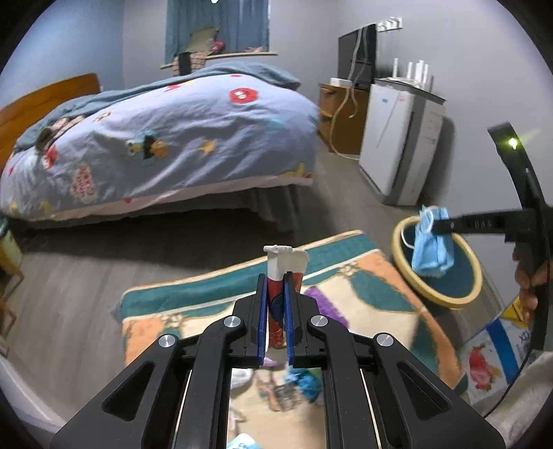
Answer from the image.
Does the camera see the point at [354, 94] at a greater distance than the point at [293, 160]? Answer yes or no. yes
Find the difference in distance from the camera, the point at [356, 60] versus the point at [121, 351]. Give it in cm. about 62.7 cm
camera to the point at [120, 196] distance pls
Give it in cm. about 55.3 cm
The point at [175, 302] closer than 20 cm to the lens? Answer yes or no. no
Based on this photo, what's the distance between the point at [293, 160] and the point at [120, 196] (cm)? about 55.5 cm
